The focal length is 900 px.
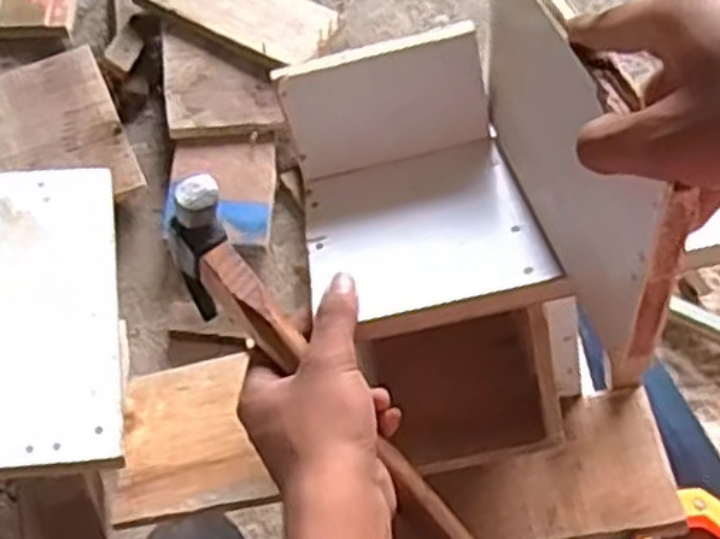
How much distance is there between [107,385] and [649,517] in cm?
37.9

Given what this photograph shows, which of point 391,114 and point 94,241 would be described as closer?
point 391,114

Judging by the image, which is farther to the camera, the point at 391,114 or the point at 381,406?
the point at 391,114

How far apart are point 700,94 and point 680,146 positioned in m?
0.02

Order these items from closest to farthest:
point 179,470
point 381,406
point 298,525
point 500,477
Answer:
point 298,525 < point 381,406 < point 179,470 < point 500,477

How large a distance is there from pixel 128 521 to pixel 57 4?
2.252 ft

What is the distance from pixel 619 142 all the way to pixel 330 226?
0.22 m

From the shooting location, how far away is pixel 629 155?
0.34 m

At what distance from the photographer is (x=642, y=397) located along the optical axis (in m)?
0.70

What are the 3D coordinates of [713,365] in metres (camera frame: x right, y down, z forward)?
(0.342, 0.094, 0.899)

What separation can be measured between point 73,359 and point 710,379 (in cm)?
61.9

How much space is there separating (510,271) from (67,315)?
294 mm

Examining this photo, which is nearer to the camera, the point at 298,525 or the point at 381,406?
the point at 298,525

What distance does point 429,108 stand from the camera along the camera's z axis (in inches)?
21.59

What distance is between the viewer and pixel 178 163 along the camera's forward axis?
94.1 cm

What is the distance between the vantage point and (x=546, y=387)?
0.52 meters

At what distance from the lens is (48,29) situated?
102.2 centimetres

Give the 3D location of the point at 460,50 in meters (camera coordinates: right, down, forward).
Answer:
(0.057, -0.126, 0.533)

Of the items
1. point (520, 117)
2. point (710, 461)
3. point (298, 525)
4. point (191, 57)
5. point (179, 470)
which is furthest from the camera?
point (191, 57)

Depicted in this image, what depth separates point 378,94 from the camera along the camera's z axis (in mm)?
542

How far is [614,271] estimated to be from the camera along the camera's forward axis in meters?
0.41

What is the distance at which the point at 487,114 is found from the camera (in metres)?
0.55

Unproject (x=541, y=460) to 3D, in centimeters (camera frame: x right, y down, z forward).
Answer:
(13.6, 14.4, 68.4)
